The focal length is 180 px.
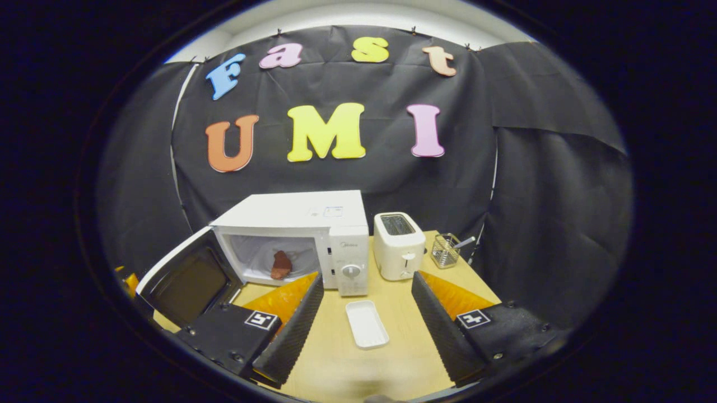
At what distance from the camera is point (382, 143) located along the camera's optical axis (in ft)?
2.528

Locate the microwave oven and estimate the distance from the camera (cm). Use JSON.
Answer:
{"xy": [297, 210], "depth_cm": 45.7}

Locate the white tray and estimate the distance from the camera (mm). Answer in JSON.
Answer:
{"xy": [367, 323], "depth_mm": 342}

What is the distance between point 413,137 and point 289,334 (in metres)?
0.878

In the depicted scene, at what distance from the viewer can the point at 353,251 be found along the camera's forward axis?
1.196 ft

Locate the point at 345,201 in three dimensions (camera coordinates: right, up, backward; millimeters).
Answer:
(-48, 19, -528)

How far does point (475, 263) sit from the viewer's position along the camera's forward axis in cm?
101.4

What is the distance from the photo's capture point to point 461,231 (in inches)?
37.27

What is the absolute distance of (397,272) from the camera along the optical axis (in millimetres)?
488

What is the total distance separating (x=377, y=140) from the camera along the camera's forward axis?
2.517ft

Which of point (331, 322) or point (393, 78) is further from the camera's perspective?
point (393, 78)

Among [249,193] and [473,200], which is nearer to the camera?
[249,193]

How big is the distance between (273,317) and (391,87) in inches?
38.58

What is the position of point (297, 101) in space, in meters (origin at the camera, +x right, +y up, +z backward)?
(-0.301, 0.562, -0.653)

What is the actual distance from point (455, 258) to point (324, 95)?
0.961m

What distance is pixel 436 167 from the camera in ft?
2.665

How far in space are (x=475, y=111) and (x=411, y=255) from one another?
92.7 cm

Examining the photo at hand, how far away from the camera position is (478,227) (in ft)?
3.100

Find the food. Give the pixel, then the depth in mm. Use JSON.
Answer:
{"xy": [280, 265], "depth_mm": 487}
